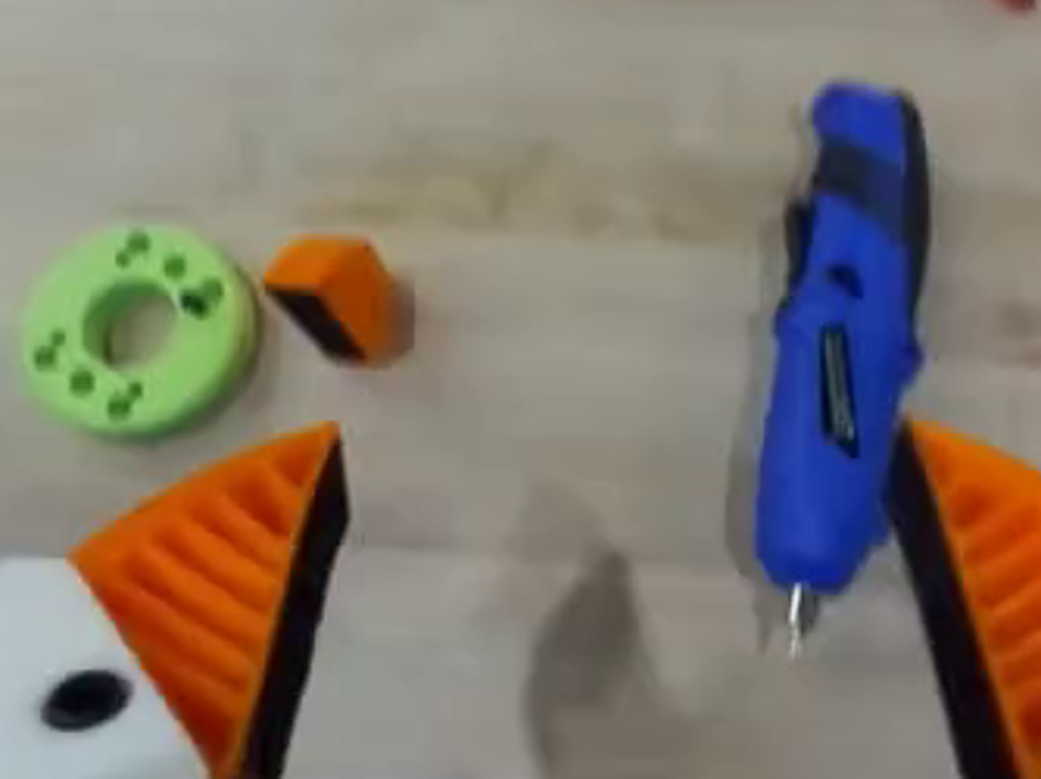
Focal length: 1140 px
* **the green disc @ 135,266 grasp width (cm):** 9
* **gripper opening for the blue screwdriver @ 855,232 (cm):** 5
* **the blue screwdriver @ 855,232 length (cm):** 20
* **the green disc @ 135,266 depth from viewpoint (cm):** 45
